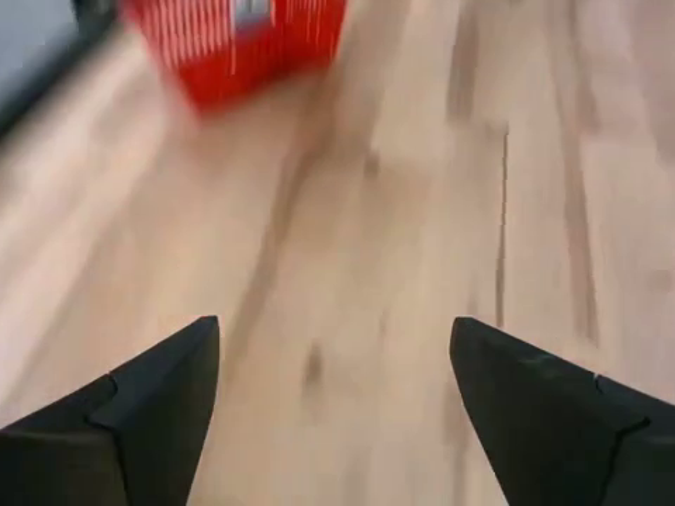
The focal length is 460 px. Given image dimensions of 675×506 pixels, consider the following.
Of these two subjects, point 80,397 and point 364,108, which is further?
point 364,108

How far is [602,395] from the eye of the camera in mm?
71

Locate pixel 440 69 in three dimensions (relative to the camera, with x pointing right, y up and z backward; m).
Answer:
(0.086, 0.154, -0.391)

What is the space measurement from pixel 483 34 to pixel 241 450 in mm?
396

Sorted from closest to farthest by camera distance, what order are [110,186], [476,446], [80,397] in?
1. [80,397]
2. [476,446]
3. [110,186]

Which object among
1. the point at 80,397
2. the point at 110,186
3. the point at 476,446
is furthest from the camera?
the point at 110,186

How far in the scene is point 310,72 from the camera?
395mm

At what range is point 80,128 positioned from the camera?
1.190 ft

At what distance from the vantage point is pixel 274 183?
0.318 meters

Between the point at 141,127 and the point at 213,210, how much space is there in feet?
0.397

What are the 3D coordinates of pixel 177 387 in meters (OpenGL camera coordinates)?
(-0.027, -0.023, -0.074)

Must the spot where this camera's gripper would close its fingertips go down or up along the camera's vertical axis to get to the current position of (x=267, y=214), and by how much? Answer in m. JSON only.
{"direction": "up", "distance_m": 0.046}

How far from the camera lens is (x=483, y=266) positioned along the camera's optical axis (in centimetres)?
27.2

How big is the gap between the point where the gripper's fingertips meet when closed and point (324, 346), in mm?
136

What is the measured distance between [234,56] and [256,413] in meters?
0.247

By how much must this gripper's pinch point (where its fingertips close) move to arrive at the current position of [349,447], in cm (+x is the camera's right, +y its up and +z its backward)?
(0.5, -7.0, -10.1)

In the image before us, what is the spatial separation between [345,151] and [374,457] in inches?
8.34

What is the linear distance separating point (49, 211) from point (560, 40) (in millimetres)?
433

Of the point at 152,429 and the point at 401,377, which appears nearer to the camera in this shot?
the point at 152,429

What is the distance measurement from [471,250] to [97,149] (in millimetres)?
290

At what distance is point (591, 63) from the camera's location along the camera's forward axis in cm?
38.4

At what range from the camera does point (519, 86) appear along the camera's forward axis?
1.225 feet

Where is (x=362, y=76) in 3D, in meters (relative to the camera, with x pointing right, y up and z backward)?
(0.020, 0.150, -0.391)

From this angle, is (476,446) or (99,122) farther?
(99,122)

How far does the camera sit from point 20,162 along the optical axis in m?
0.336

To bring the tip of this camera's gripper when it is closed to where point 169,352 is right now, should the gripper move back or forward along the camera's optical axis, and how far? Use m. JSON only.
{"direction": "back", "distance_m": 0.030}

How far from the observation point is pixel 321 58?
1.210 feet
